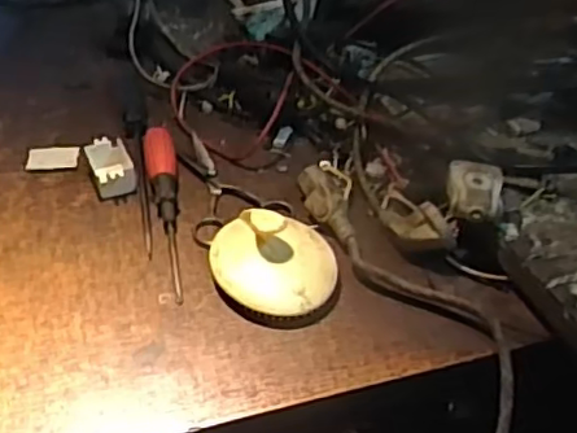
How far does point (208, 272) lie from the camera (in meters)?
0.51

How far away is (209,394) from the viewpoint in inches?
17.41

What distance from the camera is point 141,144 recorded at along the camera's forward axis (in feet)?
2.02

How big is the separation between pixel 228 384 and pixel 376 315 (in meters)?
0.10

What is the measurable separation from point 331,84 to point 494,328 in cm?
29.3

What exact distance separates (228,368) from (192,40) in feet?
1.39

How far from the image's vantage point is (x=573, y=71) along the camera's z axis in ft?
2.20

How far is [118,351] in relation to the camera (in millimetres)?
466

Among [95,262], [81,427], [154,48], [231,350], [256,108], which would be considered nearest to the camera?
[81,427]

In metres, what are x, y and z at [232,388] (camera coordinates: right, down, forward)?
(-0.032, 0.098, 0.445)

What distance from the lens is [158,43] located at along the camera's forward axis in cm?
76.9

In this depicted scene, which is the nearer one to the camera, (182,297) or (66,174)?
(182,297)

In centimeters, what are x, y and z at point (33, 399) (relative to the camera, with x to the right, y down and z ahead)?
(-14.4, 10.3, 43.8)

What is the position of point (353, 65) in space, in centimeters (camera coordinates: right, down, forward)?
(6.0, -14.1, 72.7)

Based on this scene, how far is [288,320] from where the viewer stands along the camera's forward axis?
0.48 m

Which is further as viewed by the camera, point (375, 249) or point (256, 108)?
point (256, 108)

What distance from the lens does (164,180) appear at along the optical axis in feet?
1.86

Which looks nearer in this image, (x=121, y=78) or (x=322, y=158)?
(x=322, y=158)

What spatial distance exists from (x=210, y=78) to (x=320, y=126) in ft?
0.38

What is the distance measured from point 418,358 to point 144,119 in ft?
1.05

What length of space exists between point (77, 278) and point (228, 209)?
0.396 ft

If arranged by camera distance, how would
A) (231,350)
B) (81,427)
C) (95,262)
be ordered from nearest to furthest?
(81,427) → (231,350) → (95,262)

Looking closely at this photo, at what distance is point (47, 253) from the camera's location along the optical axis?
53.4 cm
